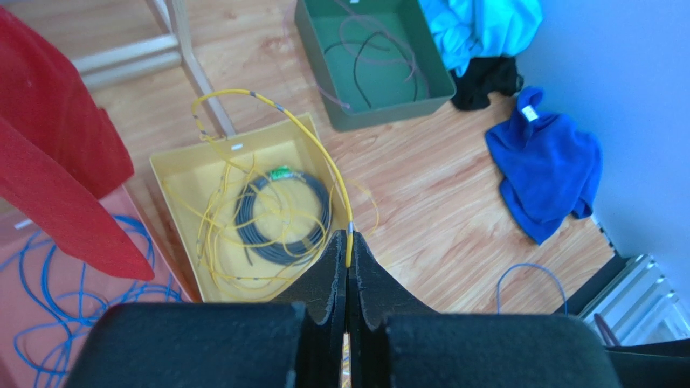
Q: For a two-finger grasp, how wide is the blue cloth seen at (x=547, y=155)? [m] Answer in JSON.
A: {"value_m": 0.160}
